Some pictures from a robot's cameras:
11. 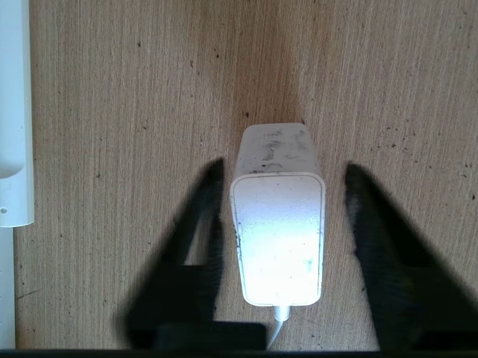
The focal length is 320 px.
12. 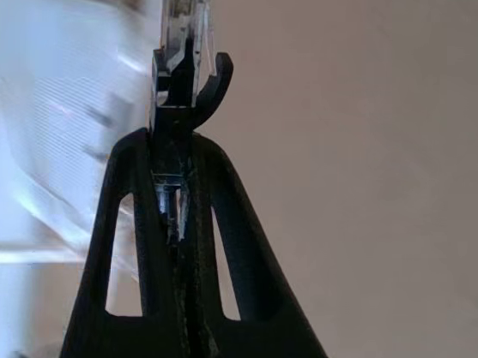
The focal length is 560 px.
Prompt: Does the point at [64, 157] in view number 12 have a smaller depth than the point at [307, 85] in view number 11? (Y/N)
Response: N

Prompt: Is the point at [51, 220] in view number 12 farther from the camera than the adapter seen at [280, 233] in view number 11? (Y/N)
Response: Y

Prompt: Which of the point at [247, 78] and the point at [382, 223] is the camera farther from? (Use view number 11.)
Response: the point at [247, 78]

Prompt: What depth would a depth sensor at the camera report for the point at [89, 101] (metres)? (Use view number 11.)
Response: about 0.155 metres

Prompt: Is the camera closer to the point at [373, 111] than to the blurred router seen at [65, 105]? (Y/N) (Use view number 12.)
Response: Y

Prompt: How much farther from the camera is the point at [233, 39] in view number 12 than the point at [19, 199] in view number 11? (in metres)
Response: 0.228 metres

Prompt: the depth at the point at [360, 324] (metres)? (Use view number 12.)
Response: about 0.343 metres

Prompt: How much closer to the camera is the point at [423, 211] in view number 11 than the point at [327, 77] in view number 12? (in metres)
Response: 0.187 metres

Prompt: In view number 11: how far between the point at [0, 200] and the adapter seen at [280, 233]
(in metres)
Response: about 0.119 metres

